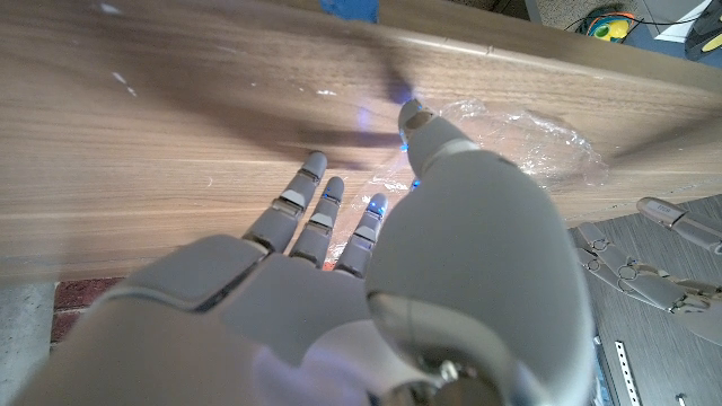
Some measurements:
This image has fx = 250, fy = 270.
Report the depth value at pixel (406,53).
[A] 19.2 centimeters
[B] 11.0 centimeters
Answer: B
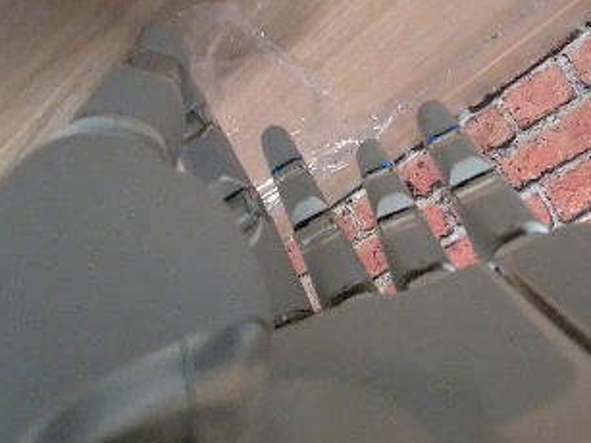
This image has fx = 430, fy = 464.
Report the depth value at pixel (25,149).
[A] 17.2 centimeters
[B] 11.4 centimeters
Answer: A
